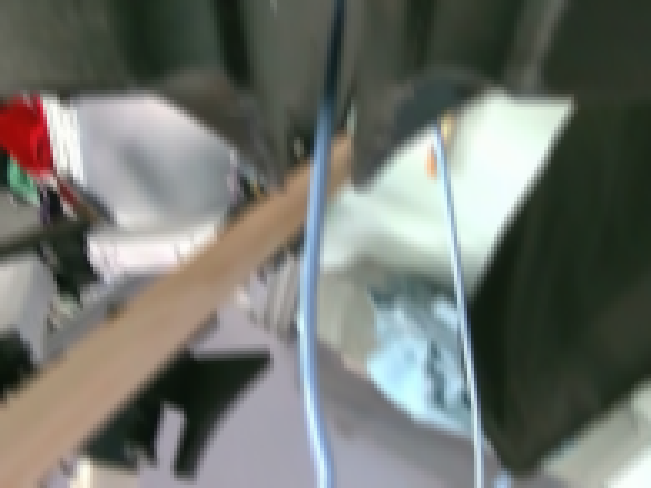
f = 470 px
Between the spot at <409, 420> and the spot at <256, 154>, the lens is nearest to the spot at <256, 154>.
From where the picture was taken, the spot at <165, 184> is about 82 cm away.
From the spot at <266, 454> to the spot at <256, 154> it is 70 cm.
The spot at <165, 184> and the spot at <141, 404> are 53 cm apart.
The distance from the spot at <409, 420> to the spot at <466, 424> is 27 cm.
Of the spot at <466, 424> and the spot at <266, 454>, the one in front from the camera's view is the spot at <466, 424>.
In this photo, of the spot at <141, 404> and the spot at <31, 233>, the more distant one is the spot at <31, 233>.
